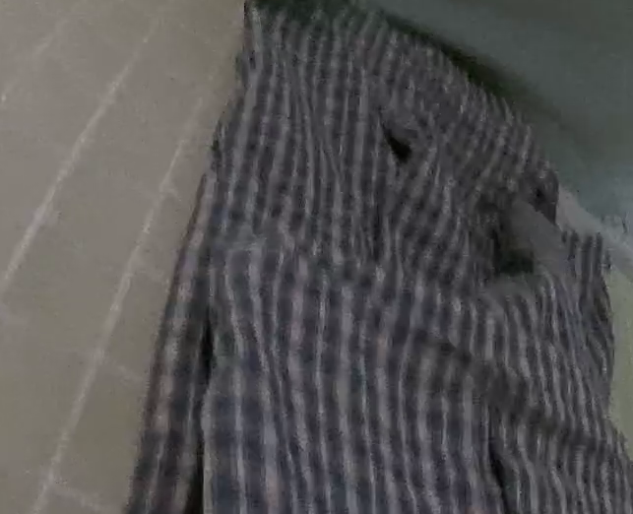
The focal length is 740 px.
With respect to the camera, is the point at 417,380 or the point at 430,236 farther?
the point at 430,236

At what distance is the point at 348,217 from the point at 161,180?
3.19 inches

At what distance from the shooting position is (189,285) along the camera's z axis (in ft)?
0.81

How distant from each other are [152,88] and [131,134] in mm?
38

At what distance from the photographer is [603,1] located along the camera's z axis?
42.1cm

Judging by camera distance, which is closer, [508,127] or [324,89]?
[324,89]

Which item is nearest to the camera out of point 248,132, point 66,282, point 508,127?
point 66,282

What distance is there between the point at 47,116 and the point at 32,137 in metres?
0.01

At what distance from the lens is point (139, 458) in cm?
20.0

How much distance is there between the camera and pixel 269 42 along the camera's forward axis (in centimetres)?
35.5

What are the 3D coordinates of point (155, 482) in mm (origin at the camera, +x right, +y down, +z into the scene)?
(-45, 62, 194)

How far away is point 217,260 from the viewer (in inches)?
10.07

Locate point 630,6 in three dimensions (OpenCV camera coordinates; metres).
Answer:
(0.199, -0.168, 0.419)

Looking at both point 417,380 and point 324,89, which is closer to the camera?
point 417,380

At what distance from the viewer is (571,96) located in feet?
1.58

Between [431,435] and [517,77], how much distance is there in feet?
1.01

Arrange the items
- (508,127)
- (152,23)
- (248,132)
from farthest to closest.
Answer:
(508,127) → (152,23) → (248,132)

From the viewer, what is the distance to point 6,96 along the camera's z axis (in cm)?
27.4

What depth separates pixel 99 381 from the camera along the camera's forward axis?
0.730 ft

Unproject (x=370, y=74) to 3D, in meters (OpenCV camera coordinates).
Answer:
(0.031, -0.099, 0.389)

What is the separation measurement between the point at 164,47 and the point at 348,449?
223mm

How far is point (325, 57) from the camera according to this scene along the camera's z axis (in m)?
0.37

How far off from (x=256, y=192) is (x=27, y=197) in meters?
0.09
